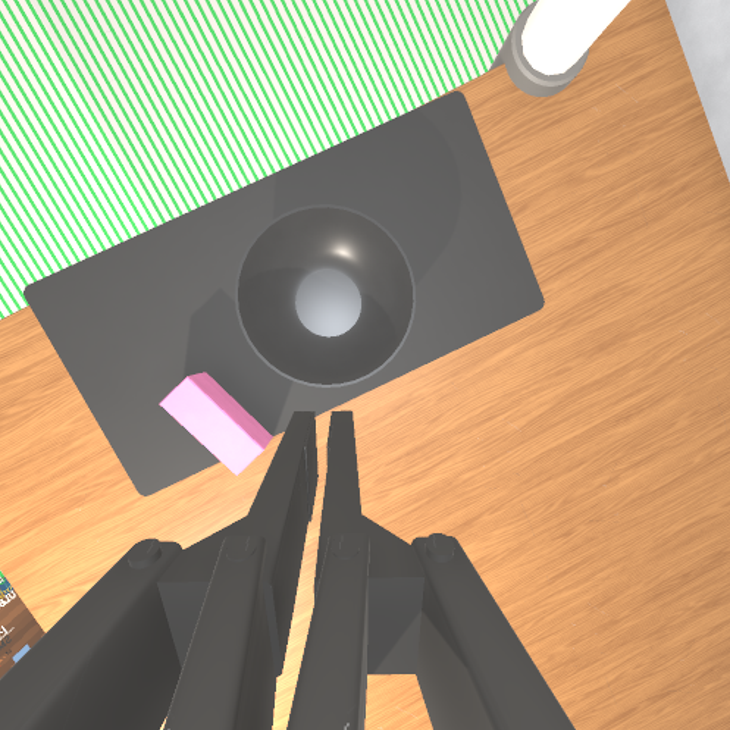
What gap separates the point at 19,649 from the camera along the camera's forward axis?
1.146 m

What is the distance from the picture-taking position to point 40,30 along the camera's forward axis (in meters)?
1.132

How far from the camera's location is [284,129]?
119.9 cm

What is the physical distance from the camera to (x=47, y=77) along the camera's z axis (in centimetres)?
114.1

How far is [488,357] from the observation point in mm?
440

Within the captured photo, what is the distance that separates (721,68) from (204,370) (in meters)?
0.676

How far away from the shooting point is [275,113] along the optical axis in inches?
47.00

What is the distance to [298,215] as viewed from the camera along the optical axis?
0.361 metres

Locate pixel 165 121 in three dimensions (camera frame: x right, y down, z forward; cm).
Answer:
(-63.7, -78.2, 117.3)

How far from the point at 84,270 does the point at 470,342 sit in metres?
0.450

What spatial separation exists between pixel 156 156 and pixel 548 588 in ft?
4.969

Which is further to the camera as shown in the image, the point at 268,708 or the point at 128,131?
the point at 128,131

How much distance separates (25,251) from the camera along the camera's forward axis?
117.0cm

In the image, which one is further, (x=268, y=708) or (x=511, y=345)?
(x=511, y=345)

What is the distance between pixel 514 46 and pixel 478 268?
9.23 inches

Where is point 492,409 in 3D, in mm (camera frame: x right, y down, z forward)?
(162, 55, 445)
